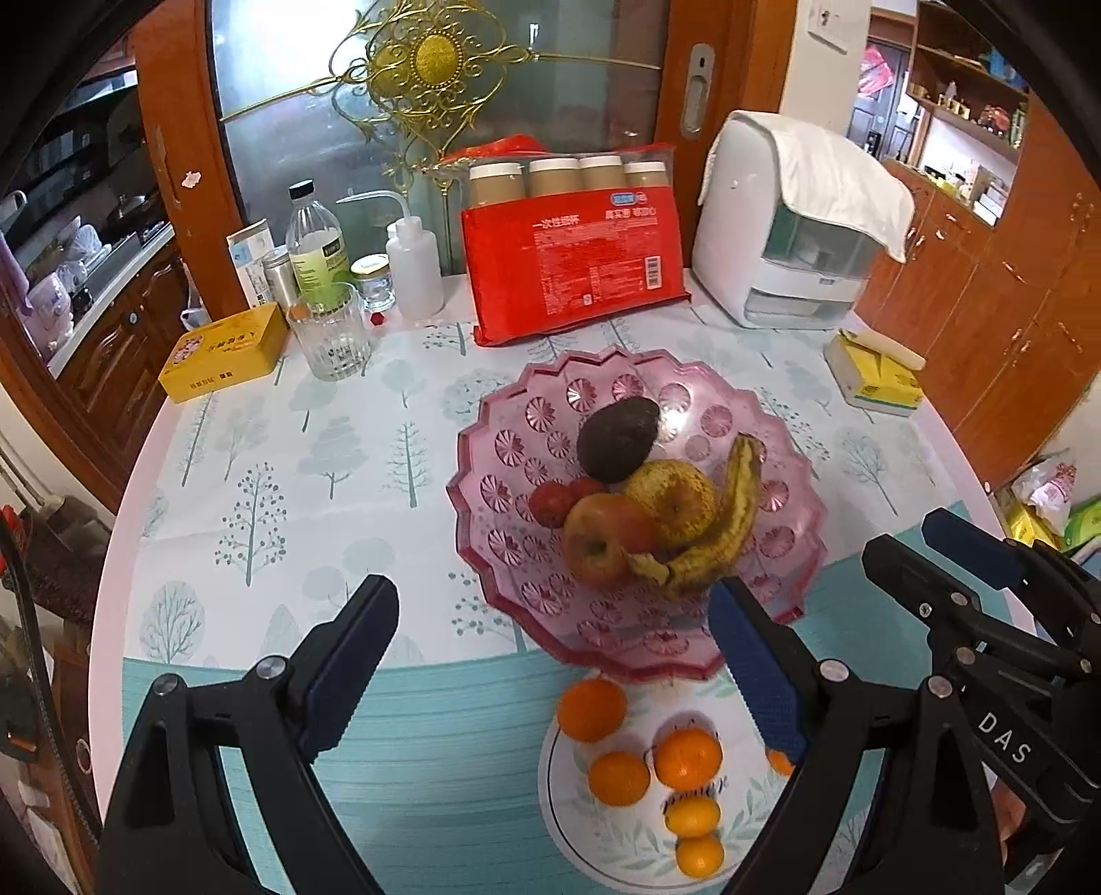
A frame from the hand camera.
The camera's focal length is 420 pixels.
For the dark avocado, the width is 0.053 m.
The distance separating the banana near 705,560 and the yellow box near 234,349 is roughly 0.540 m.
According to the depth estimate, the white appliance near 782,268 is 0.414 m from the camera.
